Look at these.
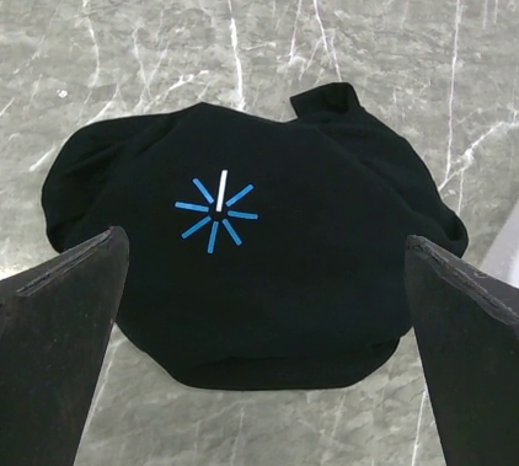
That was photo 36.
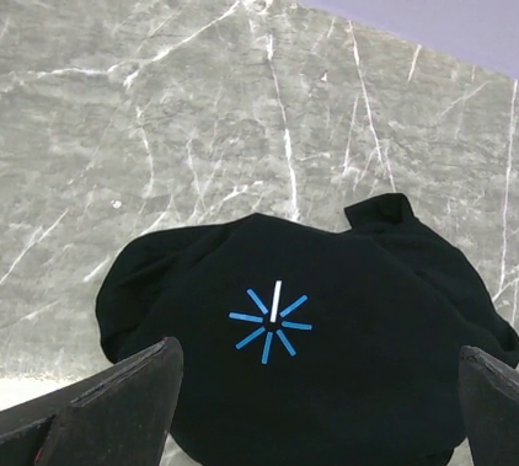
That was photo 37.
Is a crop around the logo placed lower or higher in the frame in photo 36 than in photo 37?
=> Higher.
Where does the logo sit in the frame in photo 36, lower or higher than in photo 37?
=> Higher.
